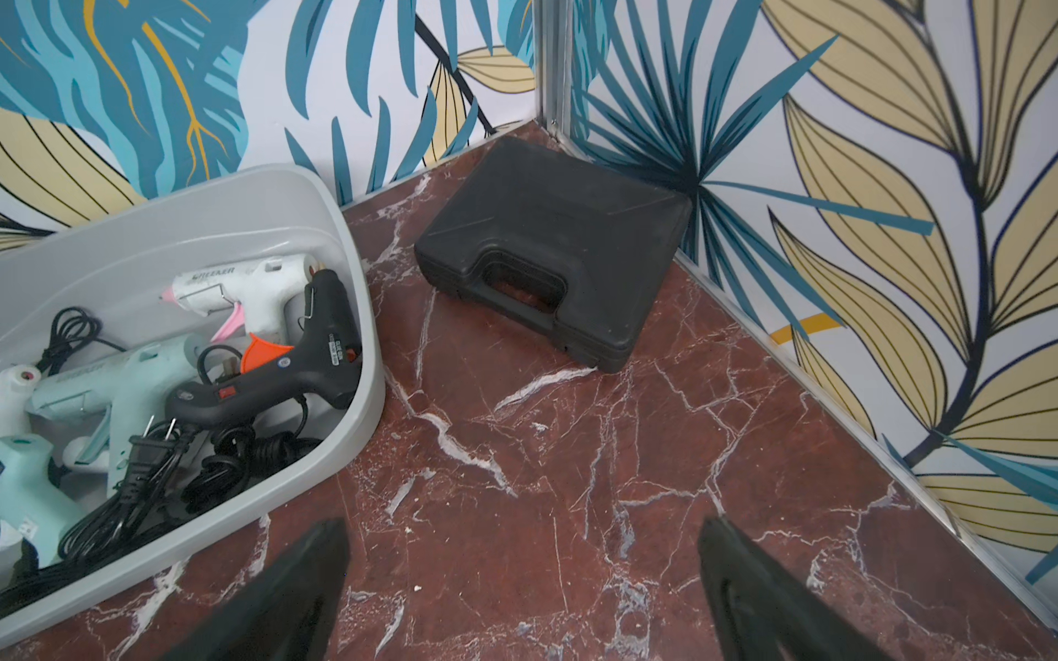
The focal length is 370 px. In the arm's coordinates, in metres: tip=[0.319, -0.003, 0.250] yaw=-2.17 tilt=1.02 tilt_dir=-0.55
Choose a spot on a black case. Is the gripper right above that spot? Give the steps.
Black case: at (549, 226)
Where the gripper would land: (544, 561)
Error right in the image ~ 0.012 m
Error up in the image ~ 0.265 m
Image right, in the arm's axes = (cos(yaw), sin(yaw)) = (cos(-2.17), sin(-2.17)) = (-0.564, -0.826)
Image up, in the arm's axes = (-sin(yaw), cos(yaw)) = (0.826, -0.564)
Move = error right * image right + error up * image up = 0.012 * (-0.564, -0.826) + 0.265 * (0.826, -0.564) = (0.212, -0.159) m
Goal = tip + move = (0.319, -0.003) + (0.212, -0.159) = (0.531, -0.162) m
Distance to move = sqrt(0.212**2 + (-0.159)**2) = 0.265 m
Lined up (within 0.02 m)? 0.265 >= 0.02, so no
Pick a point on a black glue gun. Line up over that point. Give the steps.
Black glue gun: at (321, 366)
Where the gripper would land: (544, 561)
Error right in the image ~ -0.199 m
Error up in the image ~ 0.140 m
Image right, in the arm's axes = (cos(yaw), sin(yaw)) = (cos(-2.17), sin(-2.17)) = (-0.564, -0.826)
Image up, in the arm's axes = (-sin(yaw), cos(yaw)) = (0.826, -0.564)
Move = error right * image right + error up * image up = -0.199 * (-0.564, -0.826) + 0.140 * (0.826, -0.564) = (0.228, 0.085) m
Goal = tip + move = (0.319, -0.003) + (0.228, 0.085) = (0.547, 0.082) m
Distance to move = sqrt(0.228**2 + 0.085**2) = 0.243 m
Lined up already (within 0.02 m)? 0.243 >= 0.02, so no
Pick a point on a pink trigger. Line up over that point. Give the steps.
Pink trigger: at (237, 320)
Where the gripper would land: (544, 561)
Error right in the image ~ -0.316 m
Error up in the image ~ 0.199 m
Image right, in the arm's axes = (cos(yaw), sin(yaw)) = (cos(-2.17), sin(-2.17)) = (-0.564, -0.826)
Image up, in the arm's axes = (-sin(yaw), cos(yaw)) = (0.826, -0.564)
Move = error right * image right + error up * image up = -0.316 * (-0.564, -0.826) + 0.199 * (0.826, -0.564) = (0.343, 0.149) m
Goal = tip + move = (0.319, -0.003) + (0.343, 0.149) = (0.662, 0.146) m
Distance to move = sqrt(0.343**2 + 0.149**2) = 0.374 m
Lined up already (within 0.02 m)? 0.374 >= 0.02, so no
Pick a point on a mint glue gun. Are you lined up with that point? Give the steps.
Mint glue gun: at (123, 386)
Where the gripper would land: (544, 561)
Error right in the image ~ -0.372 m
Error up in the image ~ 0.120 m
Image right, in the arm's axes = (cos(yaw), sin(yaw)) = (cos(-2.17), sin(-2.17)) = (-0.564, -0.826)
Image up, in the arm's axes = (-sin(yaw), cos(yaw)) = (0.826, -0.564)
Move = error right * image right + error up * image up = -0.372 * (-0.564, -0.826) + 0.120 * (0.826, -0.564) = (0.309, 0.240) m
Goal = tip + move = (0.319, -0.003) + (0.309, 0.240) = (0.628, 0.237) m
Distance to move = sqrt(0.309**2 + 0.240**2) = 0.391 m
Lined up (within 0.02 m)? 0.391 >= 0.02, so no
